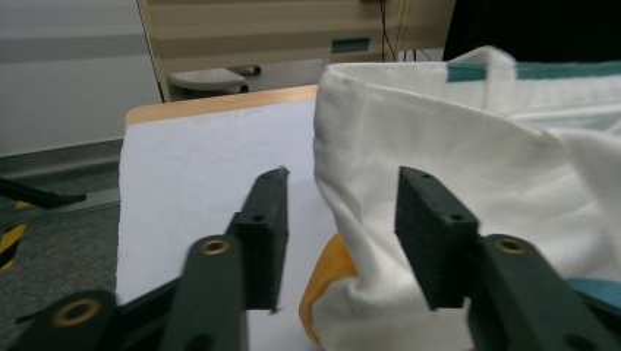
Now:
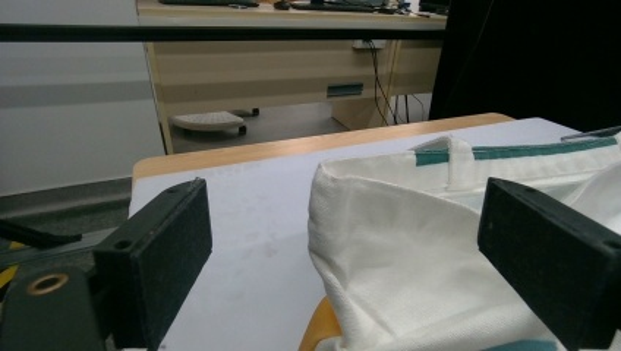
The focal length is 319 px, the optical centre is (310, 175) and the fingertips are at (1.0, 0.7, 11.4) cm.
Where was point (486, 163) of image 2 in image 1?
[529, 84]
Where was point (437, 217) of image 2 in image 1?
[469, 137]
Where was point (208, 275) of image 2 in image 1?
[207, 220]
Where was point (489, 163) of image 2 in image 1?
[533, 84]
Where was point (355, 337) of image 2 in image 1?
[372, 278]
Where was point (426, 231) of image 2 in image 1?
[454, 157]
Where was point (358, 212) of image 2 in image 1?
[373, 132]
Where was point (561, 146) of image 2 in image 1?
[619, 67]
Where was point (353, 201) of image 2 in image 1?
[369, 116]
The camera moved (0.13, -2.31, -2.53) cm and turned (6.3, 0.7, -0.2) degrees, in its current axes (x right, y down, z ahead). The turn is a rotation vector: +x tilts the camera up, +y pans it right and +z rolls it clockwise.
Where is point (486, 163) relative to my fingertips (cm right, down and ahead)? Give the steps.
In image 1: (529, 84)
Lens distortion: small
Without the rotation = (529, 84) rotated by (-6.3, -0.7, 0.2) degrees = (518, 122)
Disparity in y = 122 - 163 = -41 px
Pixels from centre = 122 - 175 = -53 px
Depth = (focal length · move down - pixels from centre · move ahead) / disparity = (319 · (-2.31) - (-53) · (-2.53)) / (-41) = (-736.89 - 134.09) / (-41) = -870.98 / (-41) = 21.2 cm
Right of the camera = (x - centre x) · depth / focal length = (486 - 310) · 21.2 / 319 = 11.7 cm
Down from the camera = (y - centre y) · depth / focal length = (163 - 175) · 21.2 / 319 = -0.8 cm
From the fingertips = (right, down, depth) - fingertips = (11.7, -0.8, 21.2) - (1.0, 0.7, 11.4) = (10.7, -1.5, 9.8) cm
Between the fingers? no
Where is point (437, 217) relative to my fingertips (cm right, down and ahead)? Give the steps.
In image 1: (469, 137)
Lens distortion: small
Without the rotation = (469, 137) rotated by (-6.3, -0.7, 0.2) degrees = (463, 173)
Disparity in y = 173 - 217 = -44 px
Pixels from centre = 173 - 175 = -2 px
Depth = (focal length · move down - pixels from centre · move ahead) / disparity = (319 · (-2.31) - (-2) · (-2.53)) / (-44) = (-736.89 - 5.06) / (-44) = -741.95 / (-44) = 16.9 cm
Right of the camera = (x - centre x) · depth / focal length = (437 - 310) · 16.9 / 319 = 6.7 cm
Down from the camera = (y - centre y) · depth / focal length = (217 - 175) · 16.9 / 319 = 2.2 cm
From the fingertips = (right, down, depth) - fingertips = (6.7, 2.2, 16.9) - (1.0, 0.7, 11.4) = (5.7, 1.5, 5.5) cm
Between the fingers? no
